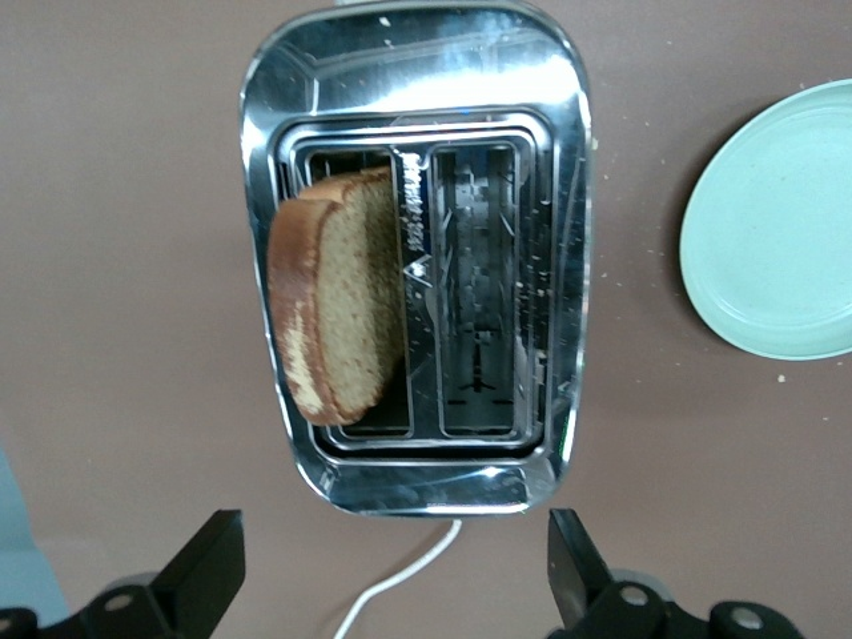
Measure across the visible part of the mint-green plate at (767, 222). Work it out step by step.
Real size ~ 18.2 cm
Opposite edges: (766, 111), (766, 356)
Size in pixels = 356 - 111 = 245 px
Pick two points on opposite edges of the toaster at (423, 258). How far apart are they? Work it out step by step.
Real size ~ 15.0 cm
Opposite edges: (256, 258), (589, 258)
Size in pixels = 589 - 256 = 333 px
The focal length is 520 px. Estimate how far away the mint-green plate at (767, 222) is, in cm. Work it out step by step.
Distance from the camera = focal length * real size / size in pixels = 520 * 18.2 / 245 = 38.6 cm
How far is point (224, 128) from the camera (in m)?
0.388
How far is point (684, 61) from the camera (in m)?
0.355
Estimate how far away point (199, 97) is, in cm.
38.2
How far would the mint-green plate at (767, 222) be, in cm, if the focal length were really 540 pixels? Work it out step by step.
Distance from the camera = focal length * real size / size in pixels = 540 * 18.2 / 245 = 40.1 cm
